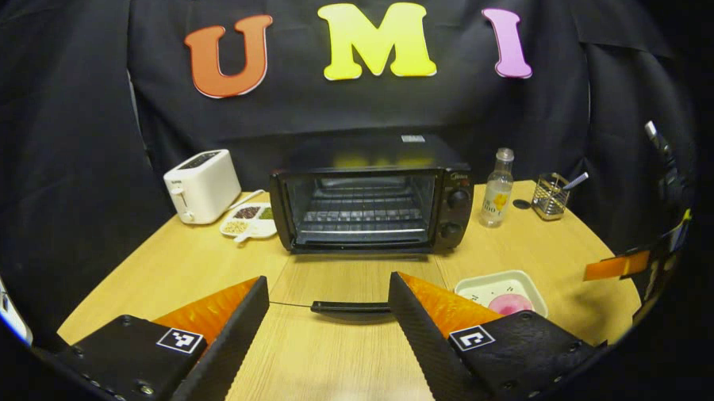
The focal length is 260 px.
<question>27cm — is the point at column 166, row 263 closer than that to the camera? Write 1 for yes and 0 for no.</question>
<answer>0</answer>
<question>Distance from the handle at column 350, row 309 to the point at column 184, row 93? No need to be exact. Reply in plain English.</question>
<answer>~83cm</answer>
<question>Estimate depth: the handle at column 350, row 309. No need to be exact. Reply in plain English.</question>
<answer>Depth: 30cm.</answer>
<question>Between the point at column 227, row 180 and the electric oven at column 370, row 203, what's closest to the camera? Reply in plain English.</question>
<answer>It's the electric oven at column 370, row 203.</answer>
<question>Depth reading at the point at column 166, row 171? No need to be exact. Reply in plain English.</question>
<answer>About 73cm from the camera.</answer>
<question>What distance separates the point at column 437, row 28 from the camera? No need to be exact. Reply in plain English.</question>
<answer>57cm.</answer>
